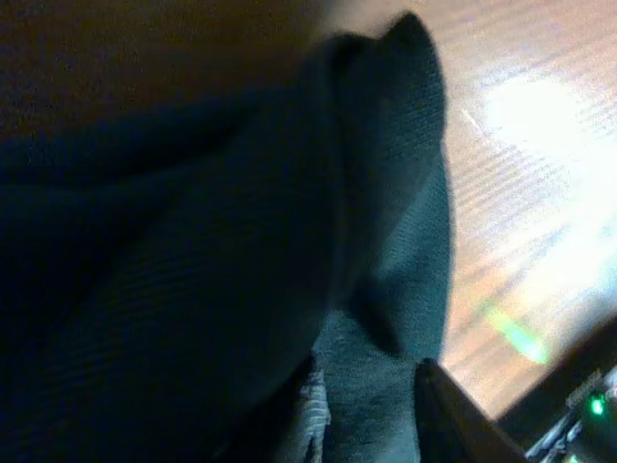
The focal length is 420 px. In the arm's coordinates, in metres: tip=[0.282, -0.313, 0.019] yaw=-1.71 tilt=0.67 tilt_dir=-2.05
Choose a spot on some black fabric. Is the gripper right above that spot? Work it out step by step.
Black fabric: pixel (201, 239)
Going straight down, the gripper lands at: (303, 305)
Gap right in the image ≈ -0.022 m
Gap up in the image ≈ 0.040 m
Image right, in the arm's axes = (cos(yaw), sin(yaw)) = (cos(-1.71), sin(-1.71)) = (-0.139, -0.990)
Image up, in the arm's axes = (-sin(yaw), cos(yaw)) = (0.990, -0.139)
Move = gap right × image right + gap up × image up = -0.022 × (-0.139, -0.990) + 0.040 × (0.990, -0.139) = (0.043, 0.016) m
Goal = tip + move = (0.282, -0.313) + (0.043, 0.016) = (0.325, -0.297) m
Length of the move = √(0.043² + 0.016²) = 0.046 m
Lined up (within 0.02 m)? 0.046 ≥ 0.02, so no
